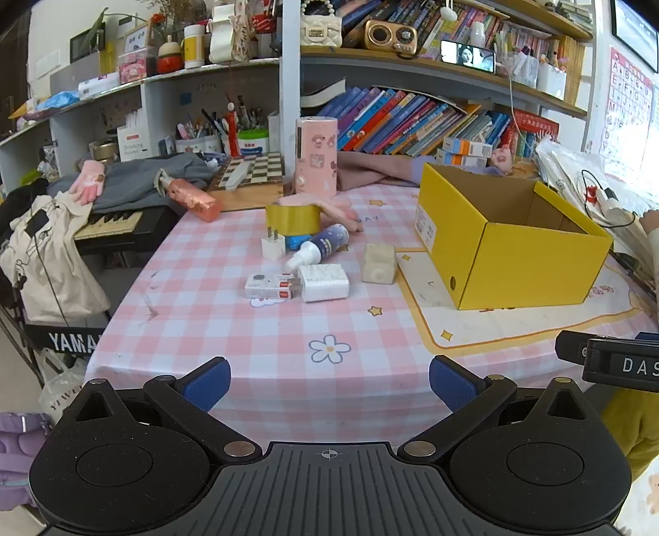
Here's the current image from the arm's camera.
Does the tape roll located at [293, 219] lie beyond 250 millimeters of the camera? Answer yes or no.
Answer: yes
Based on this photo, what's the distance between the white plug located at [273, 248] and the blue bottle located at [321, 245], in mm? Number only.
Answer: 67
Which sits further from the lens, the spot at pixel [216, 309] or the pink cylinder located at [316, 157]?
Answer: pink cylinder located at [316, 157]
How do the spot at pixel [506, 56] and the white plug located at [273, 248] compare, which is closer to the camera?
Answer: white plug located at [273, 248]
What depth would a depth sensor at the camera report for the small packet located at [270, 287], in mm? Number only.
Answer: 349
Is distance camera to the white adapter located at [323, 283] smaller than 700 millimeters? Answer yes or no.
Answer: yes
